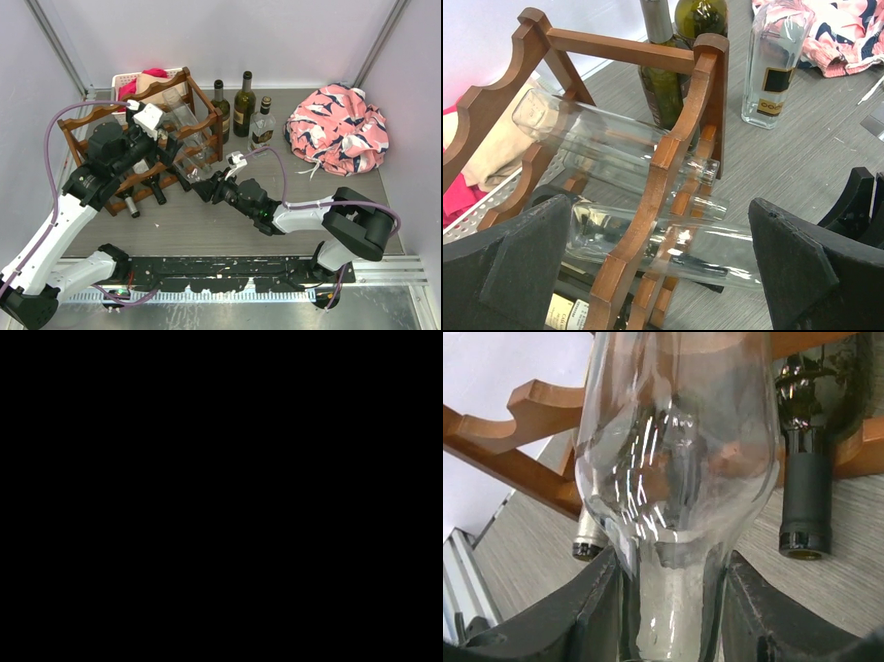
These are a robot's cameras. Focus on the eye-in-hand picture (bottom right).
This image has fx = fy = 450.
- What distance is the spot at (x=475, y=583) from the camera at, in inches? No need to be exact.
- 21 in
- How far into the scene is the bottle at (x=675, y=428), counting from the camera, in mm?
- 119 mm
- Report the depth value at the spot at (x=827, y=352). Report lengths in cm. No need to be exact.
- 26 cm
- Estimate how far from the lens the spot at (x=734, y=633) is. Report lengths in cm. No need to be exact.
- 10 cm
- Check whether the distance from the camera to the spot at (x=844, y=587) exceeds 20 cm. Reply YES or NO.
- YES
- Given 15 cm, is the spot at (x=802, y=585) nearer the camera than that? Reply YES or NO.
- NO
